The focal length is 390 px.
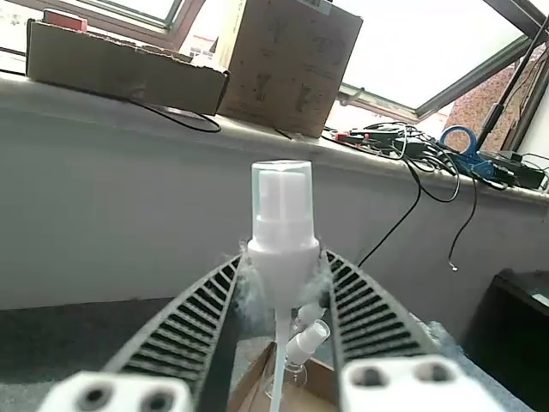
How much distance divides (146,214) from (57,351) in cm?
17.8

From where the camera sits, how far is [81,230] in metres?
0.449

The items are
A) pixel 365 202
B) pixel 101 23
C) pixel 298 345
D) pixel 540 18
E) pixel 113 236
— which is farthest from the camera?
pixel 540 18

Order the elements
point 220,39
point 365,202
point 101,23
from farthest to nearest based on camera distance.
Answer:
point 101,23
point 365,202
point 220,39

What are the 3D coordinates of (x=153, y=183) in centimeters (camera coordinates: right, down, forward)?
(-14.7, -2.7, 47.4)

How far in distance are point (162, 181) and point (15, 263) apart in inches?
7.09

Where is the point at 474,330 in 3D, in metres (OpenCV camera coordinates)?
(0.578, 0.362, 1.121)

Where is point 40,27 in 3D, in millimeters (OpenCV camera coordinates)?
(-207, -158, 343)

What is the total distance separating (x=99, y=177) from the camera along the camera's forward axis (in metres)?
0.438

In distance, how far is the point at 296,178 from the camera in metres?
0.103

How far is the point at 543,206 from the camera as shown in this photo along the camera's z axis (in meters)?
0.988

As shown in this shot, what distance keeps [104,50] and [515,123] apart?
3.414ft

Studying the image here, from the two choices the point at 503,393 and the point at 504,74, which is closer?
the point at 503,393

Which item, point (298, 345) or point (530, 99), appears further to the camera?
point (530, 99)

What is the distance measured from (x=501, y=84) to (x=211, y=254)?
3.040 ft

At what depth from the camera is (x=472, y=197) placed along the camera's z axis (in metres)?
0.825

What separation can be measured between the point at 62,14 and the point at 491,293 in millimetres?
1144

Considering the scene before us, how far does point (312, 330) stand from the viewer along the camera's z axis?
13.19 inches

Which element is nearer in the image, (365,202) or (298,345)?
(298,345)

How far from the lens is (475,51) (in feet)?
3.339

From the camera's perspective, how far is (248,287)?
0.111m

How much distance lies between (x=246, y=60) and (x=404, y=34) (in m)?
0.600

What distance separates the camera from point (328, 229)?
66.3cm
